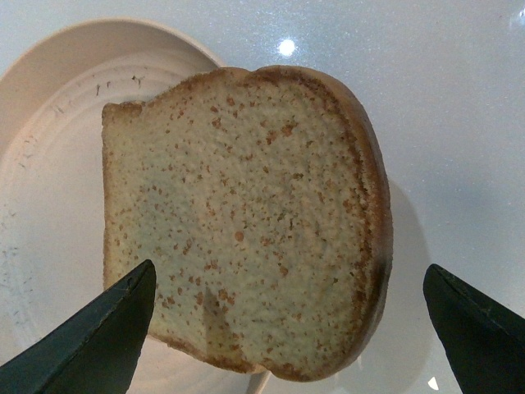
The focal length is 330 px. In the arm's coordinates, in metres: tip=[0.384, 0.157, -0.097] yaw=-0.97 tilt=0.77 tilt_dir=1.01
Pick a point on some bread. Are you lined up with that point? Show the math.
Bread: at (246, 221)
Spot straight below the gripper: (290, 273)
Offset right in the picture ≈ -0.016 m
Offset up in the picture ≈ 0.017 m
Picture right, in the arm's axes = (cos(yaw), sin(yaw)) = (cos(-0.97), sin(-0.97)) = (0.565, -0.825)
Picture up, in the arm's axes = (-sin(yaw), cos(yaw)) = (0.825, 0.565)
Move = offset right × picture right + offset up × picture up = -0.016 × (0.565, -0.825) + 0.017 × (0.825, 0.565) = (0.005, 0.023) m
New position = tip + move = (0.384, 0.157) + (0.005, 0.023) = (0.389, 0.180) m
Distance to move = √(0.005² + 0.023²) = 0.024 m
Lined up (within 0.02 m)? 0.024 ≥ 0.02, so no
